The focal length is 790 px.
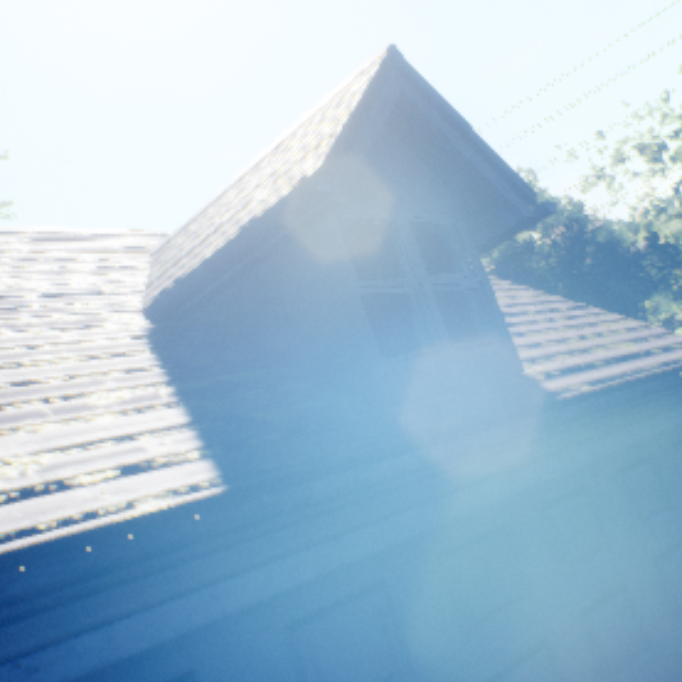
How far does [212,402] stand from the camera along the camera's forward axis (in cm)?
564

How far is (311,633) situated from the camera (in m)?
4.82

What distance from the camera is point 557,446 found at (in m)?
7.21

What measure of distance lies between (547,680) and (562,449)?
6.72 feet

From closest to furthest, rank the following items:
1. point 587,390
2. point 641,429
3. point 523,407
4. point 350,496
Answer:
point 350,496, point 523,407, point 587,390, point 641,429

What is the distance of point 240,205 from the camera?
7463mm

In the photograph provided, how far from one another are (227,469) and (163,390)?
1.27 m

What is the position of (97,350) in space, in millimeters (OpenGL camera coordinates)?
(-1871, -55, -6312)

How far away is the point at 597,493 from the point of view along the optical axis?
7437 mm

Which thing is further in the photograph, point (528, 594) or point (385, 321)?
point (385, 321)

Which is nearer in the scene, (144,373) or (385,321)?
(144,373)

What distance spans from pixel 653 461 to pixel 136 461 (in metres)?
5.97

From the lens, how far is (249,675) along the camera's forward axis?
4.47m

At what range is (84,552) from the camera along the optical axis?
3.63 m

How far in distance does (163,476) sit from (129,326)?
2876 millimetres

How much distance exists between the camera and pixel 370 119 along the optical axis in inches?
262

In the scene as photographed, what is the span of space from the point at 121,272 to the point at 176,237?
2.87 ft

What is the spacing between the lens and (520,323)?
32.3ft

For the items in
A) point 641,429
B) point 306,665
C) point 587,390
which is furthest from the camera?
point 641,429

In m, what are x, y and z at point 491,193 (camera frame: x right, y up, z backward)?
(1.53, 1.50, -7.75)

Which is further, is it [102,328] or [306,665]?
[102,328]

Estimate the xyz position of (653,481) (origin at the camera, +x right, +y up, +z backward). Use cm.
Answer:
(334, -147, -824)

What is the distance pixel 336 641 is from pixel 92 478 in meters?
1.79
